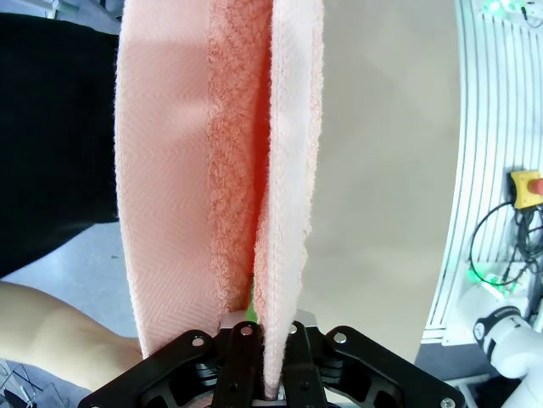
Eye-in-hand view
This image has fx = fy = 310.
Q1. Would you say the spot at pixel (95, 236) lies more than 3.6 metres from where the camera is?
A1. no

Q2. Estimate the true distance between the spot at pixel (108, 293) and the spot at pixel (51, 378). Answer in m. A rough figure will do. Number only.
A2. 1.5

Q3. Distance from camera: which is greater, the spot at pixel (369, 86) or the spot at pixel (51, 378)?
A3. spot at pixel (51, 378)

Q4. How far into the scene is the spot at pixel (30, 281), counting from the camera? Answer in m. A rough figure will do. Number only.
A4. 1.8

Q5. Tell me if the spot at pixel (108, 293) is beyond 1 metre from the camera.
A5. yes

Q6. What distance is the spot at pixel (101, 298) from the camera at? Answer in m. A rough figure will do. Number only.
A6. 1.7

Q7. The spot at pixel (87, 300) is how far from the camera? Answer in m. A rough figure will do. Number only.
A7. 1.7

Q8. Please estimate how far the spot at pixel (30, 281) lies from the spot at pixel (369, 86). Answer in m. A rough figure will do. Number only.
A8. 2.5

